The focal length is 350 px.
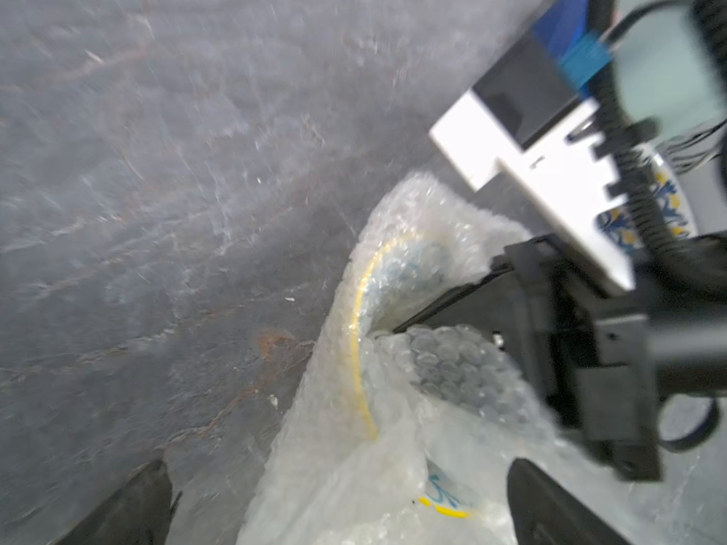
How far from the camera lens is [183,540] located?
0.144m

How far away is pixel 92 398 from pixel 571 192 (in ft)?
0.690

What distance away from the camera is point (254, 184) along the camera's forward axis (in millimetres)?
202

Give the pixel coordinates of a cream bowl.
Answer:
(404, 270)

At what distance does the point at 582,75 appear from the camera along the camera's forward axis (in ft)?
0.453

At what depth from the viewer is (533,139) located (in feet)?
0.453

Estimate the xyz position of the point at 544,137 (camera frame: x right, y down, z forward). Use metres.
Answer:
(0.068, -0.048, 0.138)

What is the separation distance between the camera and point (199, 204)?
0.183 m

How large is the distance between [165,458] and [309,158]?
17.5cm

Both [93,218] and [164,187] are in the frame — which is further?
[164,187]

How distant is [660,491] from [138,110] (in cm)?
46.9

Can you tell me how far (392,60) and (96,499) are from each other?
328 mm

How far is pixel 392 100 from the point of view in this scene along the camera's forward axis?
0.918ft

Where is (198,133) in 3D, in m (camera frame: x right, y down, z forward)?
(-0.096, -0.075, 0.193)

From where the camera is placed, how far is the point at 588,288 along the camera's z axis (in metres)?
0.136

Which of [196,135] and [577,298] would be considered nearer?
[577,298]

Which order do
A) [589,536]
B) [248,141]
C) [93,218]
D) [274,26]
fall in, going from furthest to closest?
1. [274,26]
2. [248,141]
3. [93,218]
4. [589,536]

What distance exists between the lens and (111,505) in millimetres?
71
